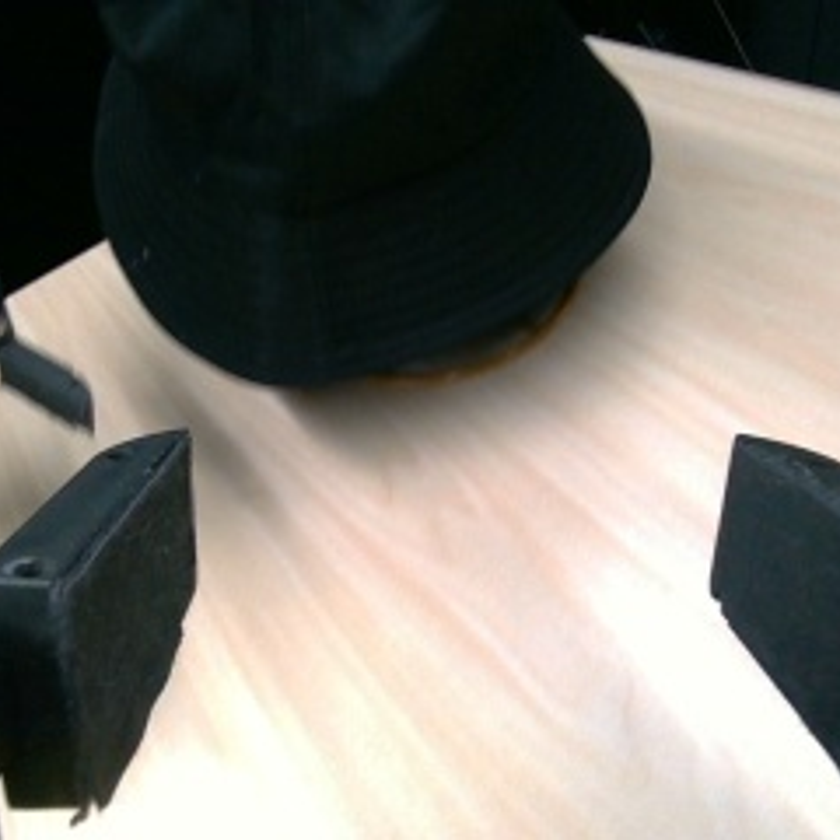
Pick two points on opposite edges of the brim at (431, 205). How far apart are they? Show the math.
Physical size ≈ 23.9 cm
Edge pixels: (106, 231), (643, 189)
Size in the image = √((643 - 106)² + (231 - 189)²) = 539 px
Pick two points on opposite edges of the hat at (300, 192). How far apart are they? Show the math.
Physical size ≈ 24.5 cm
Edge pixels: (96, 192), (642, 192)
Size in the image = 642 - 96 = 546 px
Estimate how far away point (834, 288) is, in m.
0.329
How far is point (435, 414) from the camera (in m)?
0.348
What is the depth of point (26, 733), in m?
0.068
